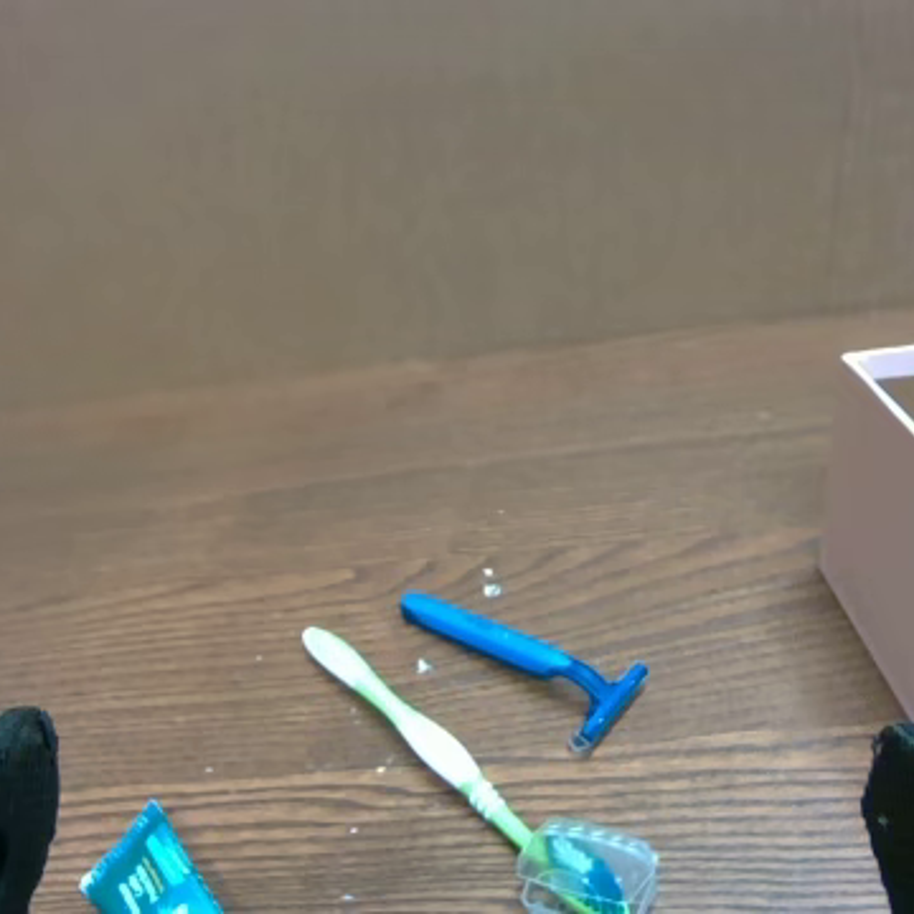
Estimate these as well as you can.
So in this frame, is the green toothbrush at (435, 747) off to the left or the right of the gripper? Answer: left
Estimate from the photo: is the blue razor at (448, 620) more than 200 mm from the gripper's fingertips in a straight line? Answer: Yep
